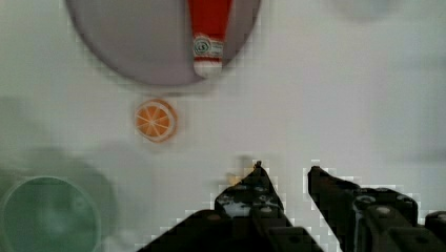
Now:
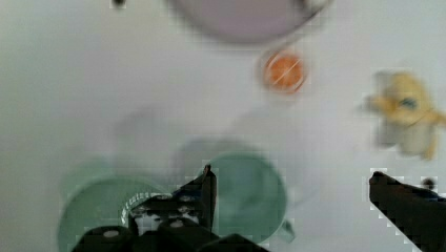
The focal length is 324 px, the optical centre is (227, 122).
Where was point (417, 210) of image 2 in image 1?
on the gripper
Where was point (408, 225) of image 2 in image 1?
on the gripper
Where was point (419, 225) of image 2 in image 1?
on the gripper
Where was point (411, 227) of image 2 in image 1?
on the gripper
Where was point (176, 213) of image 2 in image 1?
on the gripper
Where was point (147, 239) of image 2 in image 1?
on the gripper
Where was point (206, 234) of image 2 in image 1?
on the gripper
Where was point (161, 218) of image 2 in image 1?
on the gripper
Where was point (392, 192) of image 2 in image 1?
on the gripper
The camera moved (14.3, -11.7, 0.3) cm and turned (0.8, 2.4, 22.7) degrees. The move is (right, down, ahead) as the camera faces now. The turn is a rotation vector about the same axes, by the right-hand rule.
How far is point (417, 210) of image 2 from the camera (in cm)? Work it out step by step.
Match in image 1: it moves with the camera, so can't triangulate
Estimated depth ≈ 13.0 cm
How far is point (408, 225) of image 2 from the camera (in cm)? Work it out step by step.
Match in image 1: it moves with the camera, so can't triangulate
Estimated depth ≈ 13.7 cm
